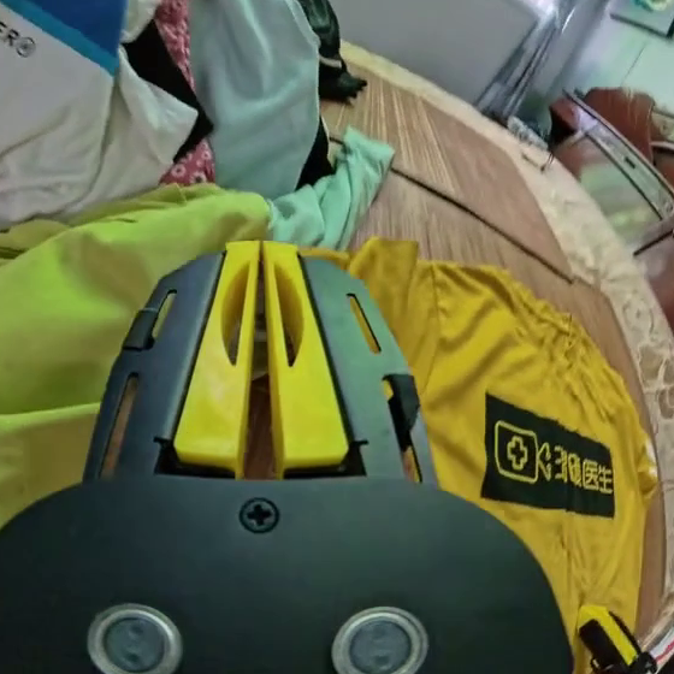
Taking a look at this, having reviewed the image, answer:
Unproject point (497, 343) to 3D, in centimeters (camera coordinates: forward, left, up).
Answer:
(52.4, -25.5, -2.0)

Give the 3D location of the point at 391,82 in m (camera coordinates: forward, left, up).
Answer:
(1.104, -0.270, 0.982)

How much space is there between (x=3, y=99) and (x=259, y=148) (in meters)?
0.291

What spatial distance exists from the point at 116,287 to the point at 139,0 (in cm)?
26.8

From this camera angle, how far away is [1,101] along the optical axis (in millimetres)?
130

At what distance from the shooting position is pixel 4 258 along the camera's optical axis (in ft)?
0.566

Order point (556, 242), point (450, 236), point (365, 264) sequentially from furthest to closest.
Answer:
point (556, 242) → point (450, 236) → point (365, 264)

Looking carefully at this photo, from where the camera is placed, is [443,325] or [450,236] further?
[450,236]

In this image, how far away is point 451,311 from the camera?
1.661 feet

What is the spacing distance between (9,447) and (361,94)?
1118 millimetres

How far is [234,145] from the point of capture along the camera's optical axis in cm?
33.4

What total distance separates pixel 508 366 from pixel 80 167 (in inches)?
23.88

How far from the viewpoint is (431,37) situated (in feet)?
5.921

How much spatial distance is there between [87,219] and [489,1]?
9.470 ft

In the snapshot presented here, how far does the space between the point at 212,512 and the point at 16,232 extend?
28.5 centimetres

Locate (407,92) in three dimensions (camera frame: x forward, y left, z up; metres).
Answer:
(1.115, -0.330, 0.937)

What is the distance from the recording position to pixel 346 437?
7.4 centimetres

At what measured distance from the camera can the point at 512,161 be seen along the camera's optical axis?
1262 mm

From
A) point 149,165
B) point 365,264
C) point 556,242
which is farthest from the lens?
point 556,242

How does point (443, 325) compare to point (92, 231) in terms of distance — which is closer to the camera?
point (92, 231)

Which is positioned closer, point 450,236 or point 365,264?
point 365,264

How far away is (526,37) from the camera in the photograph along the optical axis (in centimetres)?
170.4

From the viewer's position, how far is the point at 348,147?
51.7cm
